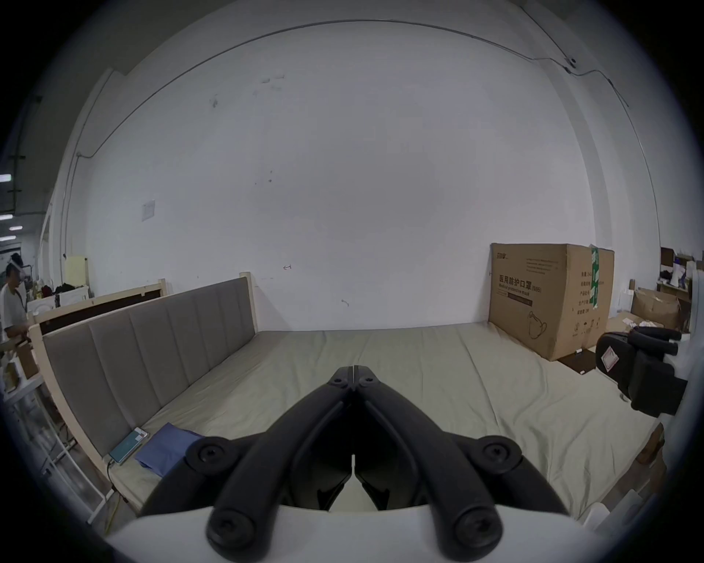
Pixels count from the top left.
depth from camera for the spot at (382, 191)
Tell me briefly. About 109.6 centimetres.
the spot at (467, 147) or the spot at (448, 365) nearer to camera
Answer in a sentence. The spot at (448, 365) is nearer.
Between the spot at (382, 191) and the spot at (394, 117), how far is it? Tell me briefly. About 53.3 centimetres, straight-line.
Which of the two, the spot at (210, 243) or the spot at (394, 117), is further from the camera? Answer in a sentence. The farther one is the spot at (210, 243).
